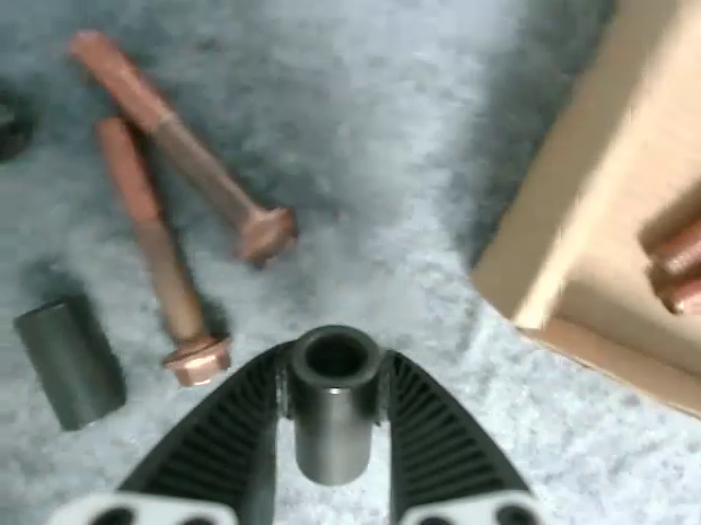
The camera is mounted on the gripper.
Identify whichever of the point at <343, 65> and the point at <169, 487> lies farther from the camera.

point at <343, 65>

How far away from the viewer does the point at <72, 182> sit, in centimetres? Just the number.

13.4

Guess how far the point at <452, 31> is from the lens. Report lengths in centimetres. Just the number.

13.0

